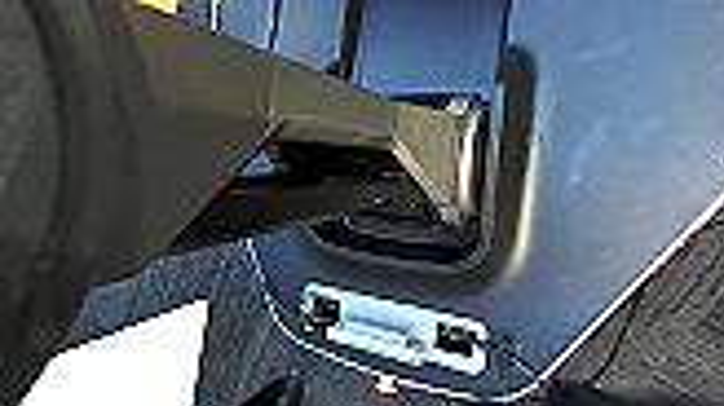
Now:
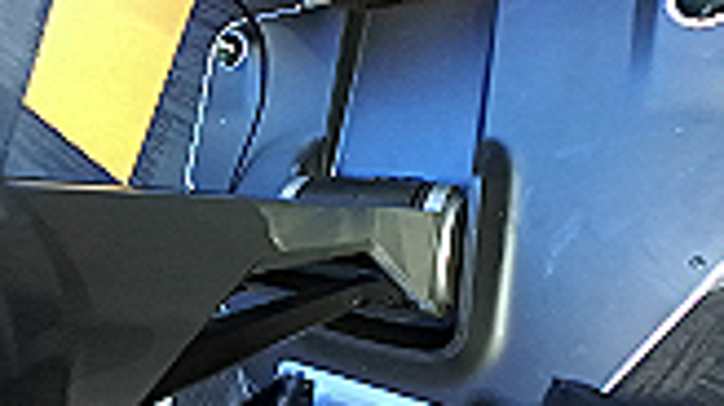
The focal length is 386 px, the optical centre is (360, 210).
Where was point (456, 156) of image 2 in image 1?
[478, 70]
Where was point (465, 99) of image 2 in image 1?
[486, 9]
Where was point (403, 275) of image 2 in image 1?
[425, 176]
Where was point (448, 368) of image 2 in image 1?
[470, 279]
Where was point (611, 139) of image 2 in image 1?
[644, 35]
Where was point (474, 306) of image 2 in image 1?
[496, 217]
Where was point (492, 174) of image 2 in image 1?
[515, 81]
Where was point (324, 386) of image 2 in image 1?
[349, 304]
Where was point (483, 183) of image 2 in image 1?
[505, 91]
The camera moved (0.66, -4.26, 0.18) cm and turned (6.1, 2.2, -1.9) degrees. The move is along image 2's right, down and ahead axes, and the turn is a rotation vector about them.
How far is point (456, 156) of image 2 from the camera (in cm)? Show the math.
In image 1: (478, 70)
Lens distortion: small
With the camera's turn undone = (478, 70) rotated by (-6.1, -2.2, 1.9) degrees = (462, 120)
Parallax in y = 120 - 156 = -36 px
Pixels from centre = 120 - 210 = -90 px
Depth = (focal length · move down - pixels from centre · move ahead) / parallax = (386 · (-4.26) - (-90) · 0.18) / (-36) = (-1644.36 - (-16.2)) / (-36) = -1628.16 / (-36) = 45.2 cm
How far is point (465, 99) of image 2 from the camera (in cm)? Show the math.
In image 1: (486, 9)
Lens distortion: small
With the camera's turn undone = (486, 9) rotated by (-6.1, -2.2, 1.9) degrees = (470, 64)
Parallax in y = 64 - 99 = -35 px
Pixels from centre = 64 - 210 = -146 px
Depth = (focal length · move down - pixels from centre · move ahead) / parallax = (386 · (-4.26) - (-146) · 0.18) / (-35) = (-1644.36 - (-26.28)) / (-35) = -1618.08 / (-35) = 46.2 cm
